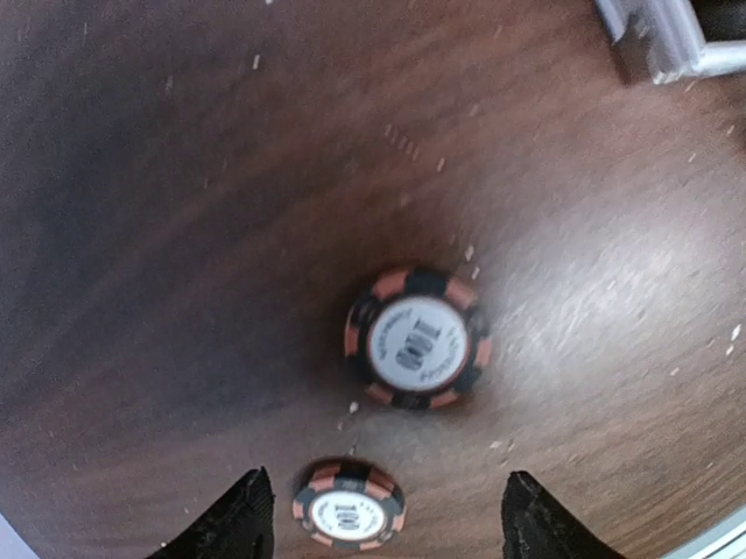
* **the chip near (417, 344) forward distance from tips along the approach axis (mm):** 27
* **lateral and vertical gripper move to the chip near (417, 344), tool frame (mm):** 8 to the right, 30 up
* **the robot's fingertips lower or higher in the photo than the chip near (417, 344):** lower
